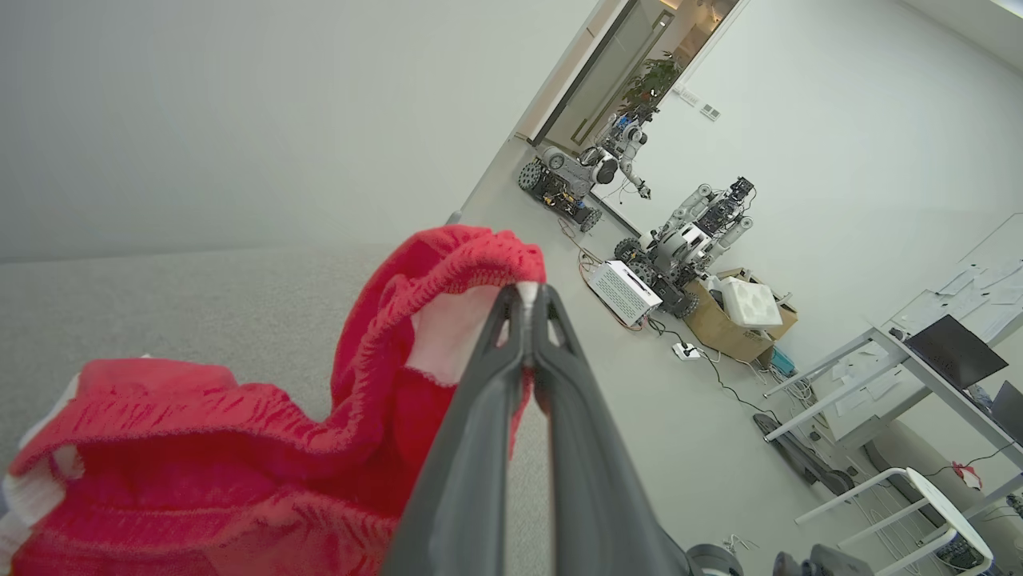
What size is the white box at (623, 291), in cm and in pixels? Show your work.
Real span ~ 34.0 cm
Edges: (598, 266), (645, 313)
Span in the image = sqrt((645 - 598)**2 + (313 - 266)**2) = 66 px
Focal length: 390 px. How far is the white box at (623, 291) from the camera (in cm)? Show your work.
Distance = focal length * real span / span in the image = 390 * 34.0 / 66 = 200.9 cm
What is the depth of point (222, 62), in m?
0.495
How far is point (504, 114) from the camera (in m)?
1.003
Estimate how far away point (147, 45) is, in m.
0.429
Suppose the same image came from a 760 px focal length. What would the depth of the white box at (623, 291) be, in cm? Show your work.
Distance = focal length * real span / span in the image = 760 * 34.0 / 66 = 391.5 cm
